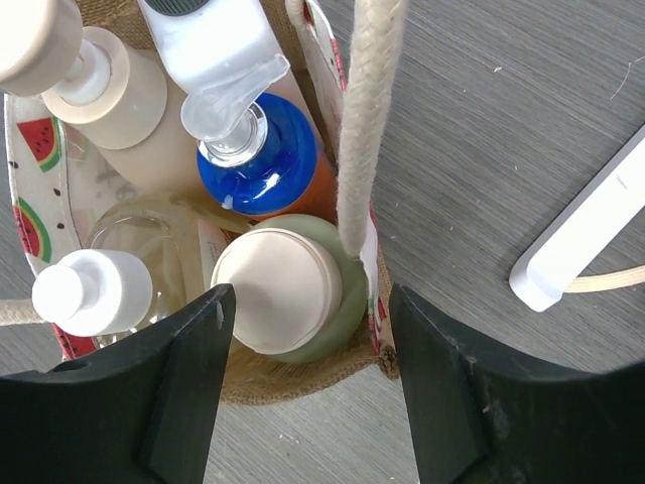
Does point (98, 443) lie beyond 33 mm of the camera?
yes
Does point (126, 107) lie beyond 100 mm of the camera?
yes
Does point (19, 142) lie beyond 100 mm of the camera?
yes
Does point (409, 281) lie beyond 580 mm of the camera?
no
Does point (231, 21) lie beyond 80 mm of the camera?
yes
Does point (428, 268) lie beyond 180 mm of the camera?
yes
